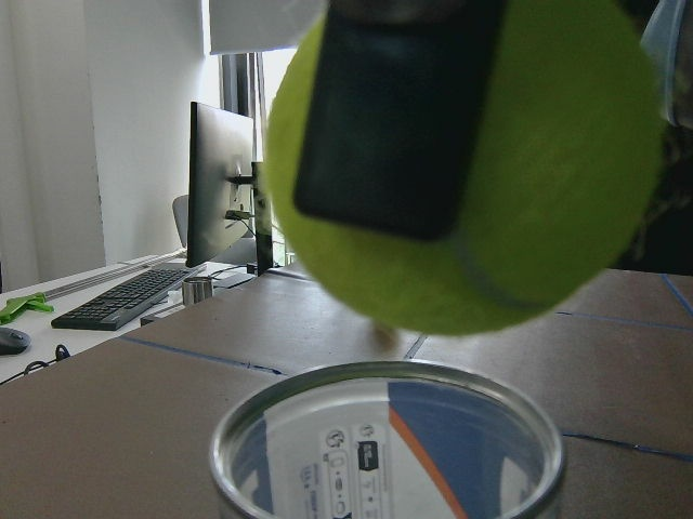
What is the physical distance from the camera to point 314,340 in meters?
0.72

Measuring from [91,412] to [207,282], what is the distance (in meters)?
0.45

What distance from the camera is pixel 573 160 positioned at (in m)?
0.13

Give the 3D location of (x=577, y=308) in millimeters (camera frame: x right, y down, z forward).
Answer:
(406, 82, 886)

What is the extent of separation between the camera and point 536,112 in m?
0.12

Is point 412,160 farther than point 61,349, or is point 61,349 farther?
point 61,349

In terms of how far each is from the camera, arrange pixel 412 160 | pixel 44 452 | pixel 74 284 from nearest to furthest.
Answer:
1. pixel 412 160
2. pixel 44 452
3. pixel 74 284

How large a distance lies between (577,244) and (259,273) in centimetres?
112.3

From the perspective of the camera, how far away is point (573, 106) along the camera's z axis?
0.403ft

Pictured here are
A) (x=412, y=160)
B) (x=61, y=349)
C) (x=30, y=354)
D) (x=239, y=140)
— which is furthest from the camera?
(x=239, y=140)

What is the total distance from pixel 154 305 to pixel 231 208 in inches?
11.35

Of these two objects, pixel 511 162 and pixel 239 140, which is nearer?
pixel 511 162

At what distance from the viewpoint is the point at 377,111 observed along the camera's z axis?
0.11 m

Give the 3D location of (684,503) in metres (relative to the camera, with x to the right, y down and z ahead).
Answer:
(0.267, 0.191, 0.395)

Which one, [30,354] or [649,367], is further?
[30,354]

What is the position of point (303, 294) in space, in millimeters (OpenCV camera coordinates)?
(-81, 60, 940)

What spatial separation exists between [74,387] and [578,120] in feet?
1.98

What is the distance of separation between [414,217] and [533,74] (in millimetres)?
43

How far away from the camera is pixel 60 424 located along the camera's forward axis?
494 millimetres

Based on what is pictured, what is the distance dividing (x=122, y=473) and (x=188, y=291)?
537mm

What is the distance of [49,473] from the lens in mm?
422

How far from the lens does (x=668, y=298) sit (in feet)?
3.13

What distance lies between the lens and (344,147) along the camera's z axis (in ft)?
0.37
